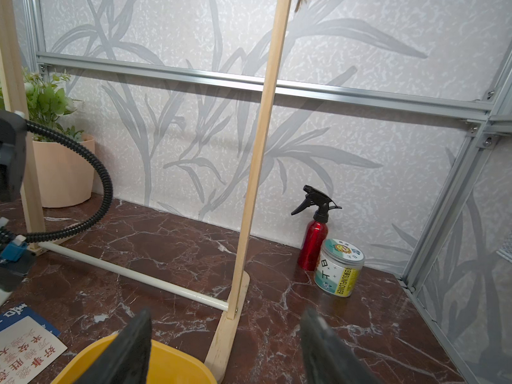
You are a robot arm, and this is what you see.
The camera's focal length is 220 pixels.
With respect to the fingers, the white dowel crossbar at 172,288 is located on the left.
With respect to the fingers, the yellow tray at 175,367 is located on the left.
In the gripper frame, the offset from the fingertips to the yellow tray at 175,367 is 0.058 m left, 0.189 m down and 0.075 m forward.
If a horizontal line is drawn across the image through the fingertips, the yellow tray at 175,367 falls below it.
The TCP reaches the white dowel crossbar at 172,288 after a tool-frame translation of 0.096 m left, 0.228 m down and 0.212 m forward.
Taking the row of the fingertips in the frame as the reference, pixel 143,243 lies above it.
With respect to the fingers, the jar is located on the right.
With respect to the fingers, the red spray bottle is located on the right.
